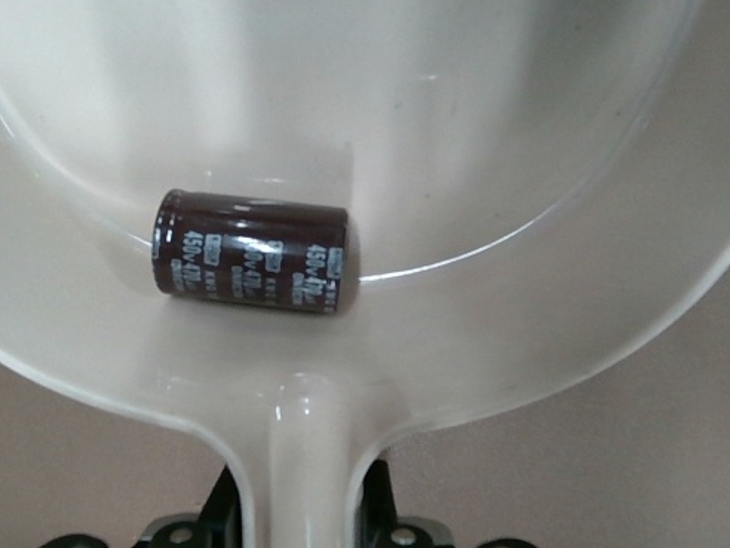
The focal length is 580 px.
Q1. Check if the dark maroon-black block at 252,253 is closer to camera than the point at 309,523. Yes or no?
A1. no

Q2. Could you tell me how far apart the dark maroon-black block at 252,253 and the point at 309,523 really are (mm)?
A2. 75 millimetres

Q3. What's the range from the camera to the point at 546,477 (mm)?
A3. 211 millimetres

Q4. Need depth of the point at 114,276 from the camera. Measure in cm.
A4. 16.8 centimetres

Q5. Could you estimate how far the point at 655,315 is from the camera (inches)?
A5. 5.3 inches

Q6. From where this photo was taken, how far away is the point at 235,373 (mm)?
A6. 154 millimetres

